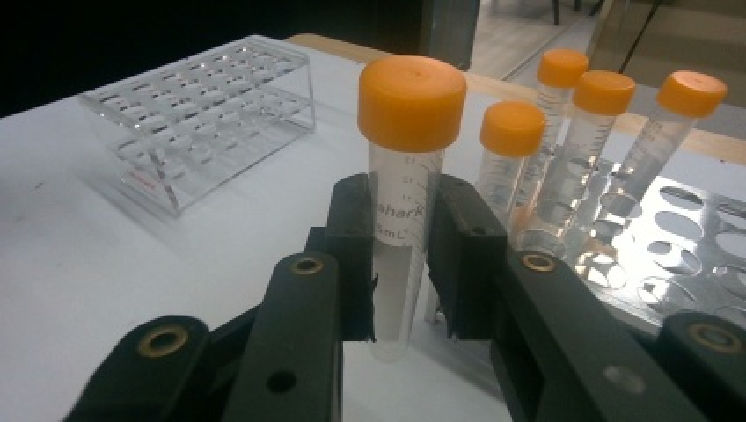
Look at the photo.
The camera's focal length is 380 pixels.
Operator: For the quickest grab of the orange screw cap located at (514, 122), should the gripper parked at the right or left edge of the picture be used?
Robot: Right.
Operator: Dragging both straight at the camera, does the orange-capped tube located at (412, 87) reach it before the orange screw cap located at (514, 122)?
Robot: Yes.
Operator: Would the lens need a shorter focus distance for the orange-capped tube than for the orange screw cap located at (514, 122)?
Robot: Yes.
